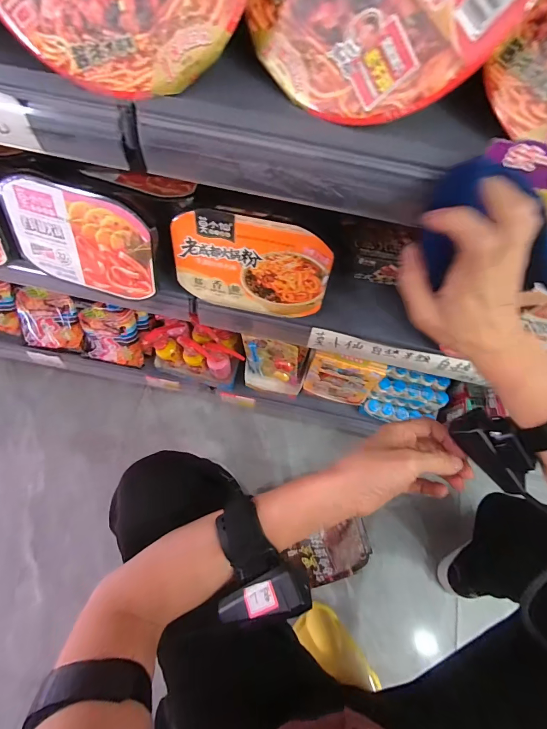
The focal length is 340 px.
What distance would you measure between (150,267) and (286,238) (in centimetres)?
17.0

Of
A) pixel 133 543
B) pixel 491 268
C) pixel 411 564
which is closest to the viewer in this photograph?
pixel 491 268

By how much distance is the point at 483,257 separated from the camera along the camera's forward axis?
0.670ft

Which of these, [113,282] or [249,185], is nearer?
[249,185]

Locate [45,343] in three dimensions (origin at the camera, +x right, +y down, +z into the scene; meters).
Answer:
(-0.467, -0.043, 0.687)

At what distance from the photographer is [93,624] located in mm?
247

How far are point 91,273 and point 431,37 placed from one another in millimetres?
416

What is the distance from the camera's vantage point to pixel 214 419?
77.9 cm

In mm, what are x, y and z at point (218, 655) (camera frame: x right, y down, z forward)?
(-67, 358, 411)

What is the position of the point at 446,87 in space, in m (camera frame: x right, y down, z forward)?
(0.106, -0.170, 0.206)

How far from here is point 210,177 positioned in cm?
26.0

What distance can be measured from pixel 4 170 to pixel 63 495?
632 millimetres

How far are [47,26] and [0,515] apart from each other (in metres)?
0.882

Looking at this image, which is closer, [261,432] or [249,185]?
[249,185]

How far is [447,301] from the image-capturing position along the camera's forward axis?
9.73 inches

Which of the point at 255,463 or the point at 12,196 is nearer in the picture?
the point at 12,196

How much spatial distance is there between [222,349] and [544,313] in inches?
17.49

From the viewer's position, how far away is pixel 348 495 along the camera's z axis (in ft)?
0.896

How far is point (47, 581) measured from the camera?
66.9 centimetres

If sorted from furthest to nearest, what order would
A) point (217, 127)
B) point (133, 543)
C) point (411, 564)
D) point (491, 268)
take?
1. point (411, 564)
2. point (133, 543)
3. point (217, 127)
4. point (491, 268)

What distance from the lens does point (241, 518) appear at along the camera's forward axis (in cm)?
27.7

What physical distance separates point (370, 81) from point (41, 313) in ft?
2.261

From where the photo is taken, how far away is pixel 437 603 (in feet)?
2.257
